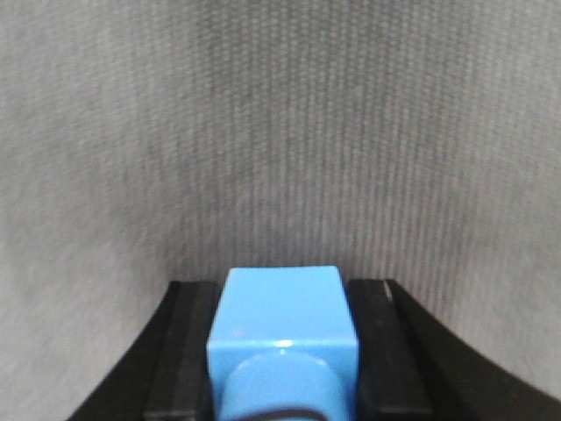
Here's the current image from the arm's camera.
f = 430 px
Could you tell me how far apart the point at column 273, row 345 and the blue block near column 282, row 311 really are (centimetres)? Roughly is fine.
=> 1
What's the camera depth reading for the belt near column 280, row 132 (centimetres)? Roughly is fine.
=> 10
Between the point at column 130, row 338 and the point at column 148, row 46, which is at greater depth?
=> point at column 130, row 338
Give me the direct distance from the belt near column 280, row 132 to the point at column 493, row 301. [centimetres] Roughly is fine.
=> 7
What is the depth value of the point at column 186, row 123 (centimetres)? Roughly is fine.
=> 10
